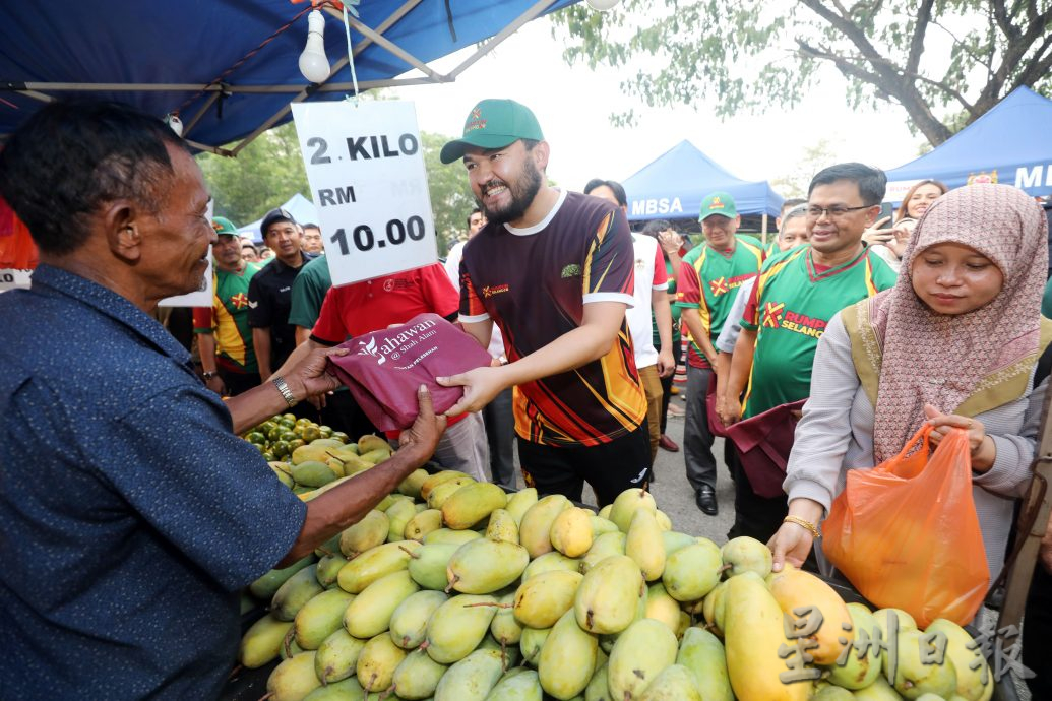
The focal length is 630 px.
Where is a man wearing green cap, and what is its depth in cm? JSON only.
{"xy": [551, 311], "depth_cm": 150.6}
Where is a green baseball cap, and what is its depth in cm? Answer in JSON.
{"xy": [493, 127], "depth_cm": 140.3}
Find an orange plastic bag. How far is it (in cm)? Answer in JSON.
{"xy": [913, 532], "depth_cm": 99.5}
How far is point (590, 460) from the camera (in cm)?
161.7
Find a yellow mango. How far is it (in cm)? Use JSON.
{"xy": [824, 602], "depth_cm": 82.0}
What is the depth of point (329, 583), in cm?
102.6
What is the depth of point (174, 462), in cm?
75.1
